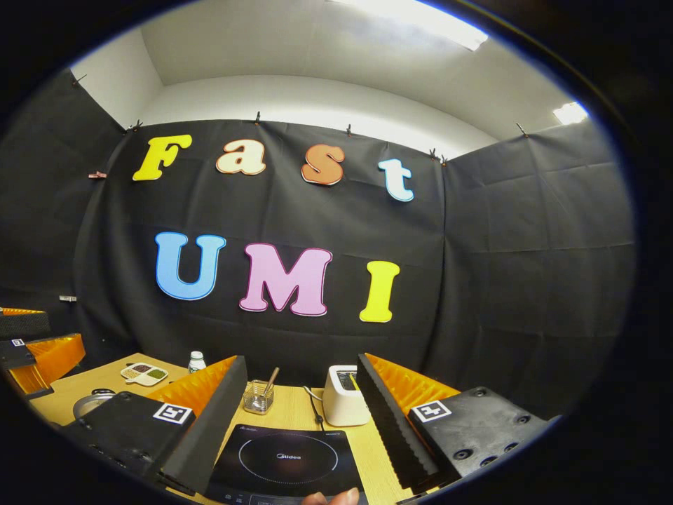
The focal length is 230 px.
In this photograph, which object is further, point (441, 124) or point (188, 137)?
point (441, 124)

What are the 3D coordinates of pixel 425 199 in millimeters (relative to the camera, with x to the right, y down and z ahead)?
(532, -350, 1225)

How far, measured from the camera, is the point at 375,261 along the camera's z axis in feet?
3.472

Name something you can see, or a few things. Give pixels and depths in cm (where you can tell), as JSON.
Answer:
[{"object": "white toaster", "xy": [344, 405], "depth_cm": 46.8}, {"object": "cooktop", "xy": [286, 459]}, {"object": "clear glass holder", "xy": [259, 396]}, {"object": "divided dish", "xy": [146, 374], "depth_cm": 45.8}]

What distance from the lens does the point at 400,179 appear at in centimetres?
121.7

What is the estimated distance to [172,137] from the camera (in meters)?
0.851

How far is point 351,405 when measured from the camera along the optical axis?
1.536 feet

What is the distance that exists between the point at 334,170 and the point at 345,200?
216 millimetres

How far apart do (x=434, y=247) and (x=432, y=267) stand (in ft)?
0.427

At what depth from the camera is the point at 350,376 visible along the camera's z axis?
1.955ft

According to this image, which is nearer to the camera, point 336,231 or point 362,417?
point 362,417

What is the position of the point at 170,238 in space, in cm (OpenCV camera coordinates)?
(-73.0, -7.9, 80.0)

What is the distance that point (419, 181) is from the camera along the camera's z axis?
1.253m

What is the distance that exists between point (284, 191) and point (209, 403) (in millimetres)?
1053

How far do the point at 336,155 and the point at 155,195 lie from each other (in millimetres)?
978

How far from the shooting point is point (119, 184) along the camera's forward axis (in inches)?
26.31

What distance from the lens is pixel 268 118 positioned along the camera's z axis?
120.1cm

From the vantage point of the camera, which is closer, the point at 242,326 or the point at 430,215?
the point at 242,326
